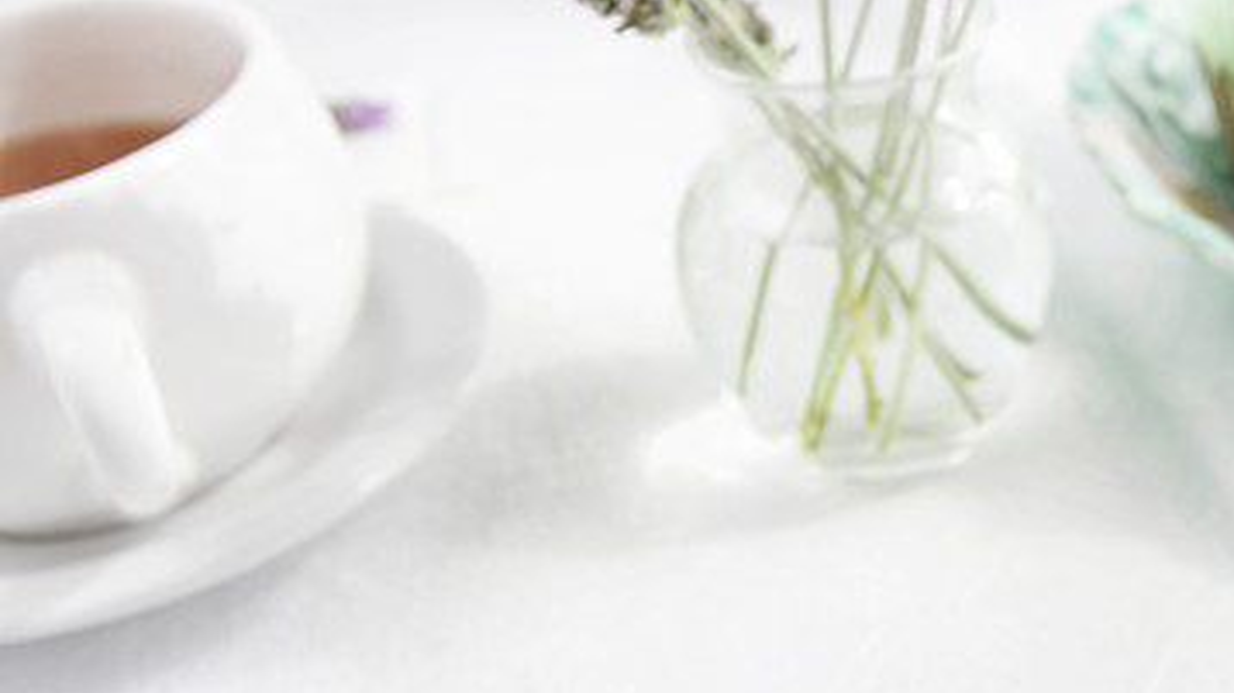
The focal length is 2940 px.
Input: Estimate the camera's range to the glass vase. Use cm. Just the number.
Output: 48.6
Input: Find the distance between pixel (25, 556) and the camera. Use cm. Just the number.
Output: 45.9
Input: Depth to pixel (1225, 367), please. Use cm. Just the number.
Output: 51.5
